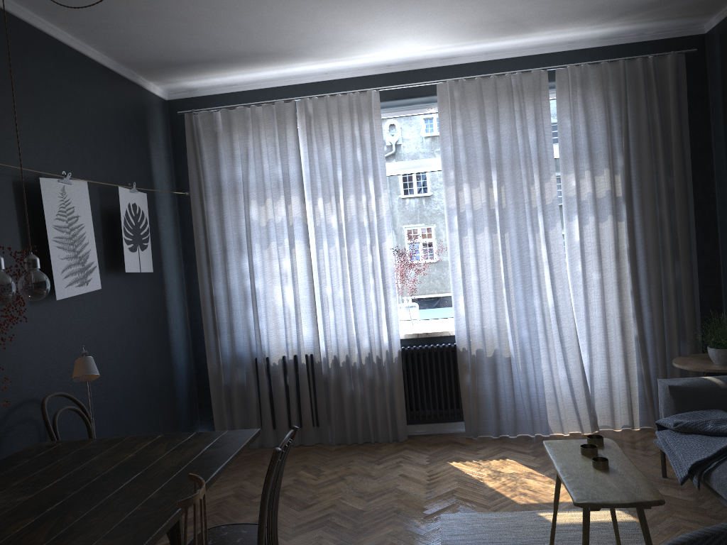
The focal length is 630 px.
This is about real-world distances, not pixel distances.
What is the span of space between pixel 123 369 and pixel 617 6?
4.10 m

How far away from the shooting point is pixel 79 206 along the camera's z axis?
3.68 meters

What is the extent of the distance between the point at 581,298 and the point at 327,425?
2.22 metres

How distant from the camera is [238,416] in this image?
5172 millimetres

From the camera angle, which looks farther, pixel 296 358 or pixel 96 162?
pixel 296 358

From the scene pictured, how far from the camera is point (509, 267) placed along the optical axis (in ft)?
15.8

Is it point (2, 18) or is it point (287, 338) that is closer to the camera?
point (2, 18)

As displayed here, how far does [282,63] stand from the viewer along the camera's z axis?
15.6 ft

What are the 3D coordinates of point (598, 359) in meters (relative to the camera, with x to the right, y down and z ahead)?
(1.80, 0.59, 4.82)

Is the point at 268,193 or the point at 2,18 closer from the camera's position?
the point at 2,18

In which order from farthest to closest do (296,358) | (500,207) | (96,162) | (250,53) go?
(296,358) → (500,207) → (250,53) → (96,162)

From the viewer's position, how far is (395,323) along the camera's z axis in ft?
16.3

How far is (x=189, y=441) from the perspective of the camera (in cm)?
284

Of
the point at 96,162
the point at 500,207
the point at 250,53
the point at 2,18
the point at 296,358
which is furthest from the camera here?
the point at 296,358

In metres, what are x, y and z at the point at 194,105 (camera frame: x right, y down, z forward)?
(-1.41, -1.48, 5.26)

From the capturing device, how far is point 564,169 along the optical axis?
4.77 metres

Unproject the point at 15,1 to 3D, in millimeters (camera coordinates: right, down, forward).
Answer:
(-1850, -1492, 3344)

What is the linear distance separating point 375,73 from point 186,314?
2.54 m

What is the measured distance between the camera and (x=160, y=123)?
514cm

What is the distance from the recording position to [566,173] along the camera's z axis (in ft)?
15.6

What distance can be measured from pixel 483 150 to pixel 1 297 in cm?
361

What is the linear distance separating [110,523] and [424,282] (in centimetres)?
368

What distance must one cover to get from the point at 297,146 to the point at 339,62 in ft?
2.35
